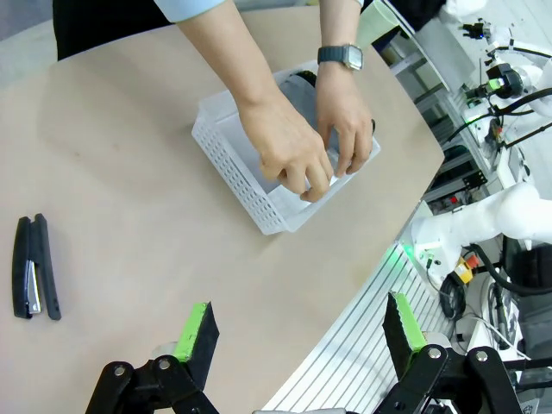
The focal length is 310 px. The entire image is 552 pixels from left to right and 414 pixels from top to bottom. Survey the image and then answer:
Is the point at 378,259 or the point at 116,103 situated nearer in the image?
the point at 116,103

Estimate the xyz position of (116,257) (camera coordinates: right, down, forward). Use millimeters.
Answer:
(-195, 56, 348)

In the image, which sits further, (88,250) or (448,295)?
(448,295)

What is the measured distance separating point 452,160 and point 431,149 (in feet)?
4.59

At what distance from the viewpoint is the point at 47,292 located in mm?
271

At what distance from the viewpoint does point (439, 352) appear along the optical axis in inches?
3.62

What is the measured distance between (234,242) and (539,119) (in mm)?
2695

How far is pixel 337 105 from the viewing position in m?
0.42

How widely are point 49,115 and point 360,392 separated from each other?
0.81 metres

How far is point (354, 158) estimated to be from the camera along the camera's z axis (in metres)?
0.45

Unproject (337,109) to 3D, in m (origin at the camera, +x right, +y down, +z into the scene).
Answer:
(0.087, -0.144, 0.420)

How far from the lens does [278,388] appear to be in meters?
0.40

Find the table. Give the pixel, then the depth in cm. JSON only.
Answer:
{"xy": [130, 172], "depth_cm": 38.6}

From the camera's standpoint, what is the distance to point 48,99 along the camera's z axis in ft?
1.12

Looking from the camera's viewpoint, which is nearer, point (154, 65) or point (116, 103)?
point (116, 103)

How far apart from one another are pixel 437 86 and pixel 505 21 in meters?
1.27

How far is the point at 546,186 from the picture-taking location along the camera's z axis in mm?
2512

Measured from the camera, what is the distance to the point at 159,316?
0.35m
